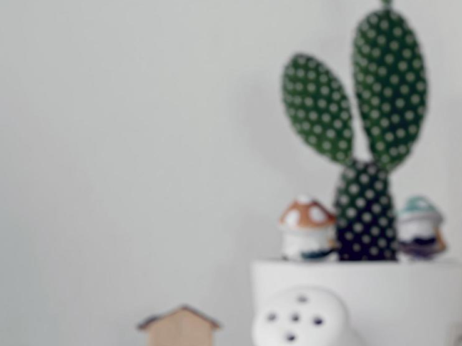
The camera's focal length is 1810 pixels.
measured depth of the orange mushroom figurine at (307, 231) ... 0.632 meters
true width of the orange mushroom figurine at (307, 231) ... 0.019 meters
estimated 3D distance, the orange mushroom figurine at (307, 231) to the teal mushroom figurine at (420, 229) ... 0.041 meters
